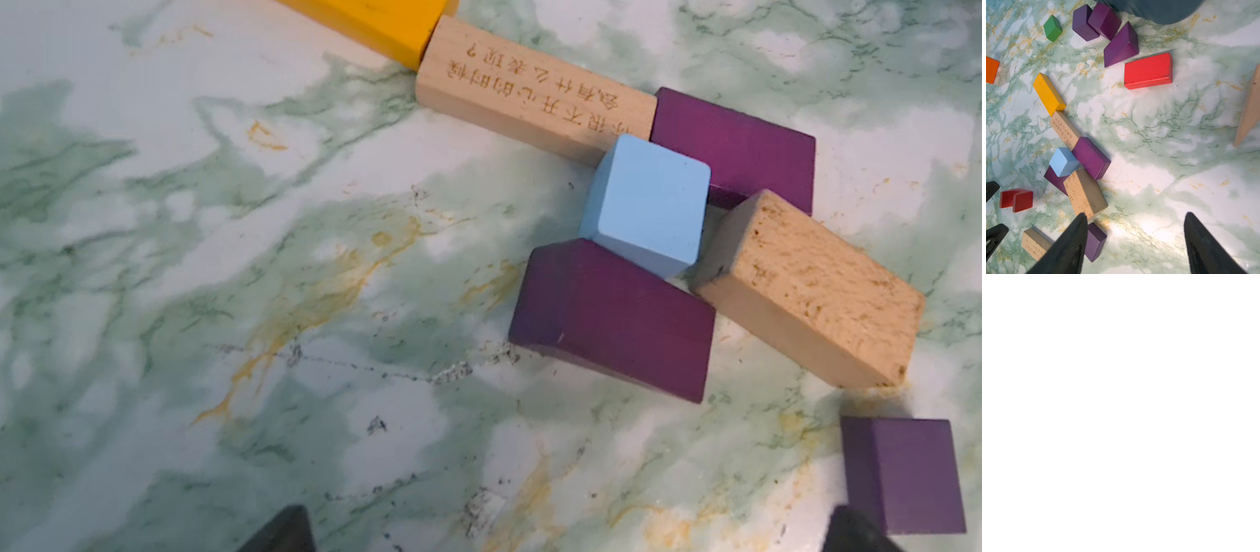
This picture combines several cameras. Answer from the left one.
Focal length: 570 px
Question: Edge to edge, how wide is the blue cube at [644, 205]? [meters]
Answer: 0.034 m.

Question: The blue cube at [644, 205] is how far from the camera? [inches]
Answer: 6.4 in.

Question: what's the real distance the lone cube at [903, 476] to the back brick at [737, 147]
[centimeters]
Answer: 10.8 cm.

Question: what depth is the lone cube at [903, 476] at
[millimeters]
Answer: 173 mm.

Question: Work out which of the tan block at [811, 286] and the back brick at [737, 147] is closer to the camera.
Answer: The tan block.

